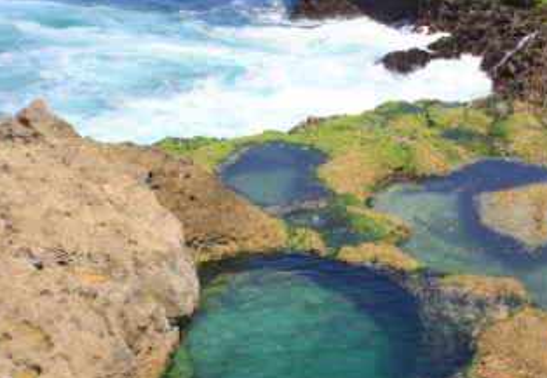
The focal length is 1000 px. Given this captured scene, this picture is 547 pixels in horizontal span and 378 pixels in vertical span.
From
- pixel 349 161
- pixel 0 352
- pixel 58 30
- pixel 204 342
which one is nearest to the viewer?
pixel 0 352

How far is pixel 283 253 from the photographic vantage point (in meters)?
20.5

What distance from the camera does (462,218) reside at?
22.1 m

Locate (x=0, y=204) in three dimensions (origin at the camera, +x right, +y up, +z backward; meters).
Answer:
(-4.52, -0.26, -16.70)

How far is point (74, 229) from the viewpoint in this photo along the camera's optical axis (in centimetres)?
1696

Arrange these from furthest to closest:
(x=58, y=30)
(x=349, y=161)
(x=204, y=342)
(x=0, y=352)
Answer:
(x=58, y=30) → (x=349, y=161) → (x=204, y=342) → (x=0, y=352)

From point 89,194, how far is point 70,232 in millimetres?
1168

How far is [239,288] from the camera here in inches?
761

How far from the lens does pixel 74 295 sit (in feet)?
51.3

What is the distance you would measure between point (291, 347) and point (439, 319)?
109 inches

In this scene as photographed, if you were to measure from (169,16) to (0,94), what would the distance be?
11.8 metres

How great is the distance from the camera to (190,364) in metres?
17.1

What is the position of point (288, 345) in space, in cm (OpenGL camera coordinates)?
(26, -272, -1765)

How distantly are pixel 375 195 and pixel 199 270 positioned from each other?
5302 millimetres

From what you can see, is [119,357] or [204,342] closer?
[119,357]

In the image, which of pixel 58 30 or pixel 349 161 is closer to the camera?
pixel 349 161

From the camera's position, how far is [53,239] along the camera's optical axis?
16612mm

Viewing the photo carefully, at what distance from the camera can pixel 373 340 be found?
58.2 feet

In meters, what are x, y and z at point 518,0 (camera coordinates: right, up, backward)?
(8.58, 6.60, -34.93)

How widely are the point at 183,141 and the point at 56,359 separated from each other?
38.2ft

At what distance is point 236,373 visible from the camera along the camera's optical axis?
16933 millimetres

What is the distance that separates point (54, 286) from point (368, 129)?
12.4 m

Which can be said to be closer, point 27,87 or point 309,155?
point 309,155
